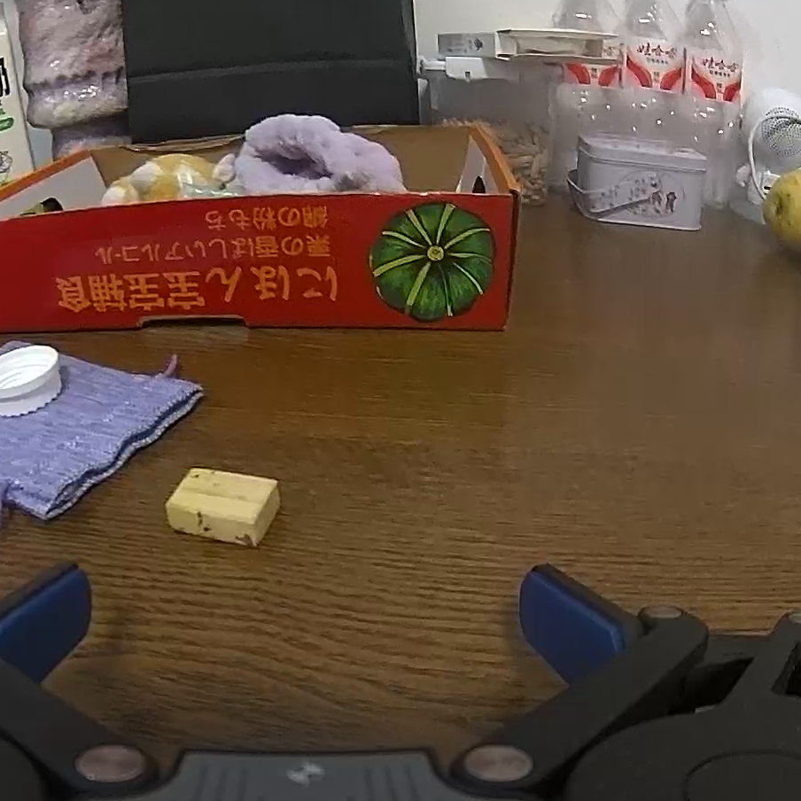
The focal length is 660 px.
Q: To drag the red cardboard box located at column 421, row 257 across to the pale yellow block located at column 219, row 505, does it go up or down in the image?
A: Down.
Q: The red cardboard box located at column 421, row 257 doesn't move. Which way, right or left, does the pale yellow block located at column 219, row 505 need to travel in the image to reach it?
A: Right.
Q: Which way, closer to the camera or farther from it, must the pale yellow block located at column 219, row 505 be carried to arrive at the red cardboard box located at column 421, row 257?
A: Farther.
